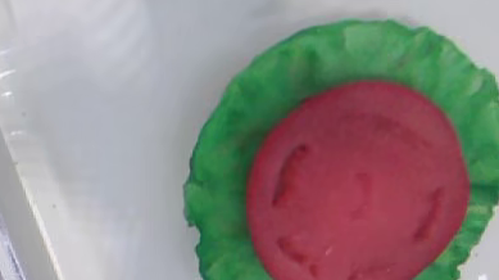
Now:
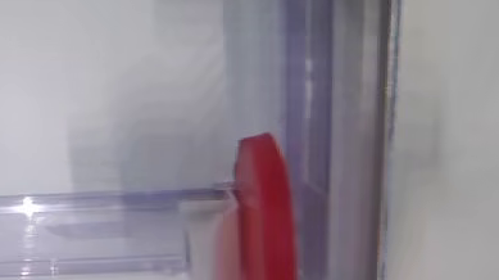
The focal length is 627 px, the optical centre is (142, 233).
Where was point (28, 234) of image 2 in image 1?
out of view
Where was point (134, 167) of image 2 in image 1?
out of view
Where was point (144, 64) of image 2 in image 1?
out of view
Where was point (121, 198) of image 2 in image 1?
out of view
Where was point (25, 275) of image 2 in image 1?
out of view
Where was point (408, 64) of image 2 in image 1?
out of view
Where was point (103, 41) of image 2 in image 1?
out of view
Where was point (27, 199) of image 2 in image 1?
out of view
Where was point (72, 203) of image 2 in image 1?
out of view
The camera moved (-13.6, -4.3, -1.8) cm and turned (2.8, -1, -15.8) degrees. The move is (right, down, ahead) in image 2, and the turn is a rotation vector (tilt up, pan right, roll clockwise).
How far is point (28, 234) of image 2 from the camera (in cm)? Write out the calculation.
Match in image 1: out of view, so can't triangulate
Depth ≈ 25.7 cm
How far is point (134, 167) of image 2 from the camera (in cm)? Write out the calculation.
Match in image 1: out of view, so can't triangulate
Depth ≈ 24.9 cm
